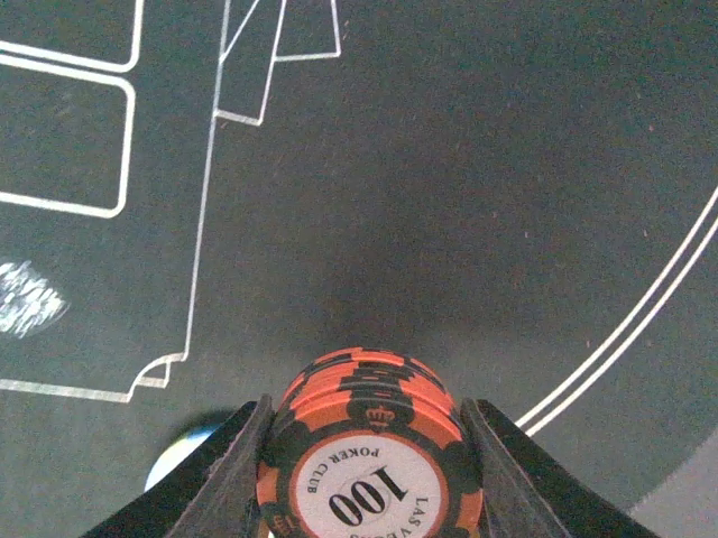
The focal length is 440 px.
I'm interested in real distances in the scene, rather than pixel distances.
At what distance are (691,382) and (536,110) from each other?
0.10 metres

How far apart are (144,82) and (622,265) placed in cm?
13.9

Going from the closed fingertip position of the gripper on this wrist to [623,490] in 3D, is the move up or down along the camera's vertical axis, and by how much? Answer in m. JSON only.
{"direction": "down", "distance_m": 0.039}

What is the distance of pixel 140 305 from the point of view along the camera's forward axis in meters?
0.12

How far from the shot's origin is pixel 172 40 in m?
0.10

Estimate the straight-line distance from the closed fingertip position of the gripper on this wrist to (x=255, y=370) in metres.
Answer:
0.04

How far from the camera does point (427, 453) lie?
73 millimetres

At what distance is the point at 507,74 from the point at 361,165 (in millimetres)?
45

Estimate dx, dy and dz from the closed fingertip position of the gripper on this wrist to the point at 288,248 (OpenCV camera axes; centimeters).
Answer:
(-2.0, -3.9, 2.2)

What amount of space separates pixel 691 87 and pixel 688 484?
125 millimetres

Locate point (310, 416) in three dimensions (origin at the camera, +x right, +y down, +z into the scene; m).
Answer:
(-0.007, 0.024, 0.073)

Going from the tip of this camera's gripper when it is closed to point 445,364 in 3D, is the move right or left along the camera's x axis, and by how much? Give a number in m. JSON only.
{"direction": "right", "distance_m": 0.024}

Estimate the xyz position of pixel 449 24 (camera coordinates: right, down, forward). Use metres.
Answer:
(0.024, -0.063, 0.111)

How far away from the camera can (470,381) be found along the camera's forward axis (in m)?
0.13

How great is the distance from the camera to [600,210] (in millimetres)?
124

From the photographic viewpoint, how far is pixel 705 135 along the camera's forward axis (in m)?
0.12

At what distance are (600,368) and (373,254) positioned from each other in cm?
7.9

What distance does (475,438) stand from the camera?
76 mm

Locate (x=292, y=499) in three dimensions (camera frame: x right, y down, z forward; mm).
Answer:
(-11, 40, 77)

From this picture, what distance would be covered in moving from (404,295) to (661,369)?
8.6 centimetres

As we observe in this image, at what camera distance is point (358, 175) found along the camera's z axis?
0.12 metres

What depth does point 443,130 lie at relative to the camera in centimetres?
11.6
